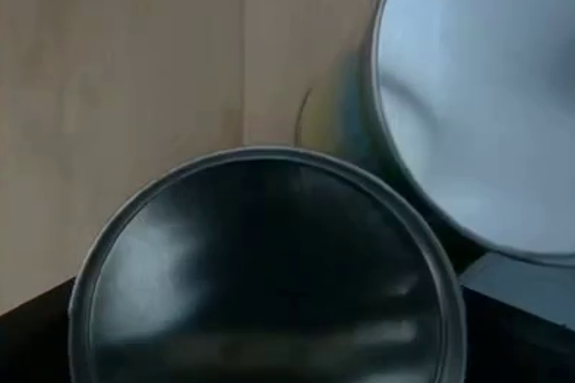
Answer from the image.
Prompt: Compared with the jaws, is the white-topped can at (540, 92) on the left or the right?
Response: Right.

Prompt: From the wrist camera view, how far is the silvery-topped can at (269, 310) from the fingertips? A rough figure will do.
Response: Roughly 3 cm.

